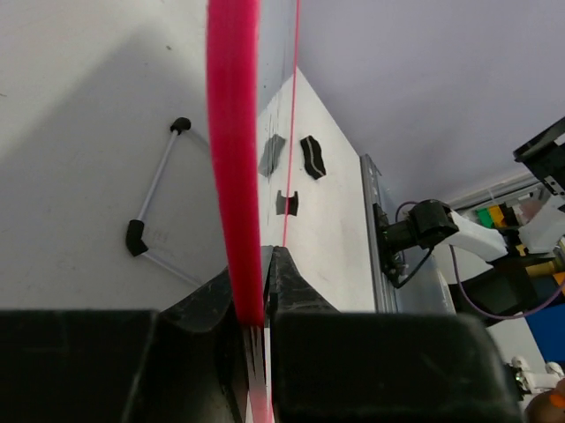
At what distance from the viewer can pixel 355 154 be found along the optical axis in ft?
2.85

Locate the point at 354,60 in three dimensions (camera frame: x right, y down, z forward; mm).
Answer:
(177, -349, 777)

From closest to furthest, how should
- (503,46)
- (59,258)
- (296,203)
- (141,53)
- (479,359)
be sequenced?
(479,359) < (59,258) < (141,53) < (296,203) < (503,46)

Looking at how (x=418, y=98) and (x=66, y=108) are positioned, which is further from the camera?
(x=418, y=98)

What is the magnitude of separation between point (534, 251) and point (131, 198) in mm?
871

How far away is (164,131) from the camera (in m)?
0.31

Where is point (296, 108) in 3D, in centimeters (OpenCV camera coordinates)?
(3.7, -19.3, 62.8)

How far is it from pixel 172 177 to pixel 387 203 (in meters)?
0.78

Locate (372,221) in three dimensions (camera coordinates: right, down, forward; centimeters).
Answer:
(20.6, 1.4, 74.3)

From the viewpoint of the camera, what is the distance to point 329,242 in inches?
20.70

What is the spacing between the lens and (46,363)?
3.0 centimetres

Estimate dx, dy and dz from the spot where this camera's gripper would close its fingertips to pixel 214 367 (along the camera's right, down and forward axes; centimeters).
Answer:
(-0.4, 0.6, -9.8)

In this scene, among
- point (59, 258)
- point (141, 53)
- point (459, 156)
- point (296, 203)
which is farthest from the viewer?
point (459, 156)

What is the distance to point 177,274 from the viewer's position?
0.860ft

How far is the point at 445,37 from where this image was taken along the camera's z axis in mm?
728

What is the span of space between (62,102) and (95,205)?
3.03 inches

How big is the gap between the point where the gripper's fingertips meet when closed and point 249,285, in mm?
77

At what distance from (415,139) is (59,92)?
85.3 cm

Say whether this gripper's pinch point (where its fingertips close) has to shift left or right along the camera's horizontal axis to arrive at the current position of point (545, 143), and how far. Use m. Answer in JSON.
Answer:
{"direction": "right", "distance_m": 0.403}

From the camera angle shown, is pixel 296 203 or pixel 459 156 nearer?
pixel 296 203

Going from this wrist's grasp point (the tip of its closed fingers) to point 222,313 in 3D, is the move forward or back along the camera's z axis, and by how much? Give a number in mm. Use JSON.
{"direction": "back", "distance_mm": 73}

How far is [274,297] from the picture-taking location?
0.09 metres

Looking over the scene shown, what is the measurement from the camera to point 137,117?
290 mm

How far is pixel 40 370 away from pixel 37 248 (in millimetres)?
193

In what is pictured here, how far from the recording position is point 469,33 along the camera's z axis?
71.9cm

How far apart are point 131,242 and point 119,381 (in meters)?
0.22

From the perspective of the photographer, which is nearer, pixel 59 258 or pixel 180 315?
pixel 180 315
